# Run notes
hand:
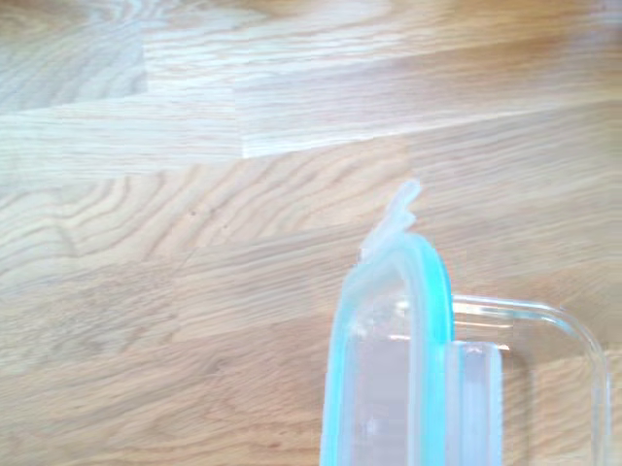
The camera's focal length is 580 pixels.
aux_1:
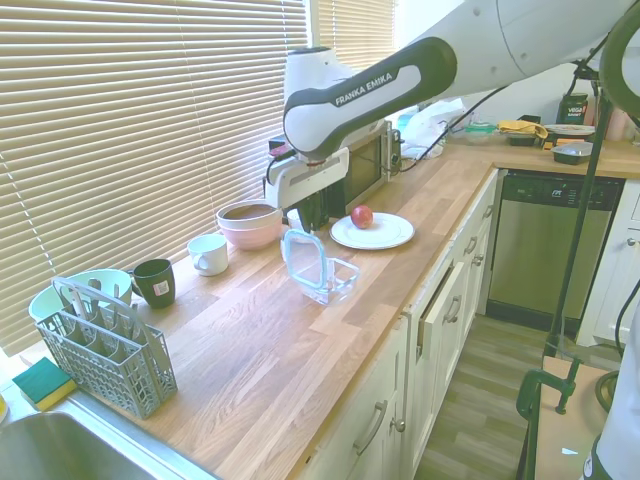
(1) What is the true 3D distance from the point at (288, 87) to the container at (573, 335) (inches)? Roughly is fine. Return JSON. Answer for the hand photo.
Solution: {"result_in": 9}
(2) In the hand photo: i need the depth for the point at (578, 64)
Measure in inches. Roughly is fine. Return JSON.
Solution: {"result_in": 15}
